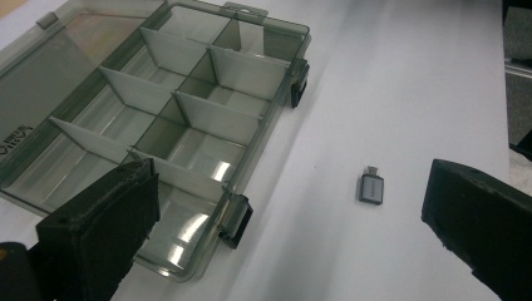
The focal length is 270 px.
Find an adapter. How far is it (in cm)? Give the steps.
Pixel: (372, 187)
Opposite edges: (360, 183), (383, 186)
Span in pixels = √((383 - 360)² + (186 - 183)²) = 23 px
Physical span ≈ 1.5 cm
Distance from the camera = focal length × physical span / span in pixels = 270 × 1.5 / 23 = 17.6 cm
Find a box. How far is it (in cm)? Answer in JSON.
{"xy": [156, 126], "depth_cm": 17.4}
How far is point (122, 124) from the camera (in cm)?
21.8
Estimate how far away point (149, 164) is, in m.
0.08
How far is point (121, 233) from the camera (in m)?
0.07
